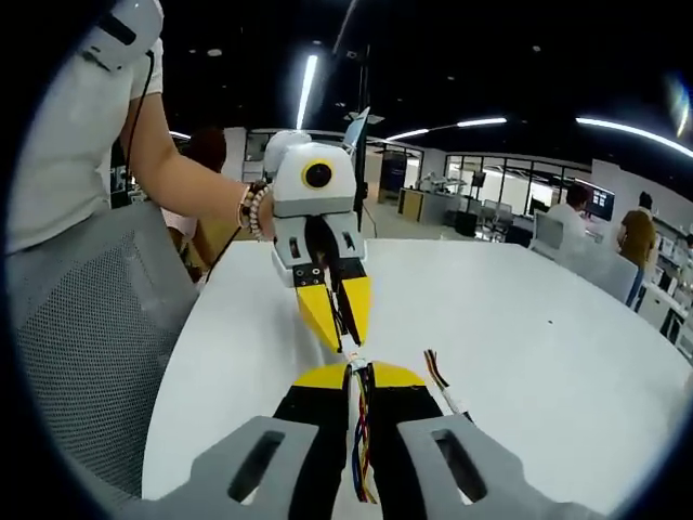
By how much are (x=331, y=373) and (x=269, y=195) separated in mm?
214

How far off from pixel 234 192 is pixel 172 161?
5.29 inches

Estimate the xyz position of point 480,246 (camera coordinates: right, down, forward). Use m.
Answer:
(0.466, -0.062, 0.760)

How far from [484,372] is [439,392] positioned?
7.0 cm

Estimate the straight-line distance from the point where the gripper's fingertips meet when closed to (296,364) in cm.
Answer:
12.3

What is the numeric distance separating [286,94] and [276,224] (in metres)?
4.771

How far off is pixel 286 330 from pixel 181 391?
0.150 m

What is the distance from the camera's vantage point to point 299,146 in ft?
0.572

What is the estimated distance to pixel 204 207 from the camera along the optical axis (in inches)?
10.51

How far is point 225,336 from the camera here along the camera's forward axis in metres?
0.234

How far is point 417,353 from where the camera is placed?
0.246 m

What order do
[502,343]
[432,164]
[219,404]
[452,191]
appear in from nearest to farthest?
[219,404]
[502,343]
[452,191]
[432,164]

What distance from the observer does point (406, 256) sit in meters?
0.570

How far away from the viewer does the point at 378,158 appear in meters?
5.399

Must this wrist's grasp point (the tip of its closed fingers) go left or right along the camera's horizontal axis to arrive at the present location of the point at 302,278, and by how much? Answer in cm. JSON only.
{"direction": "left", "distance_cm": 4.9}

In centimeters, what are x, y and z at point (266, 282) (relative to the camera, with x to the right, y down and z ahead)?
(-15.2, 3.3, 37.2)

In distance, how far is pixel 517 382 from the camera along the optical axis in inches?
7.44

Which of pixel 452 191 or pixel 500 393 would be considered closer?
pixel 500 393

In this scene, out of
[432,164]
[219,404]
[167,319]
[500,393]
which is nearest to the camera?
[219,404]

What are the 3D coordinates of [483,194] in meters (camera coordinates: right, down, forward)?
(3.404, -1.820, 5.179)

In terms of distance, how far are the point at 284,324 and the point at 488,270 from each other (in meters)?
0.516

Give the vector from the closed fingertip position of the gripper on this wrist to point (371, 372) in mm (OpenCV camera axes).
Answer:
(-3, -4, -29)

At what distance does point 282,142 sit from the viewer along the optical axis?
0.609 feet

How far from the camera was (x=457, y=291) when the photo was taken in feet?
1.316

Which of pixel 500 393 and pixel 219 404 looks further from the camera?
pixel 500 393

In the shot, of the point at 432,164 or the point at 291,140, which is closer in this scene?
the point at 291,140

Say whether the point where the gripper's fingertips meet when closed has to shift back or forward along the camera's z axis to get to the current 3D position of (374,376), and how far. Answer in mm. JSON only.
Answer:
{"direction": "back", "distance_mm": 33}
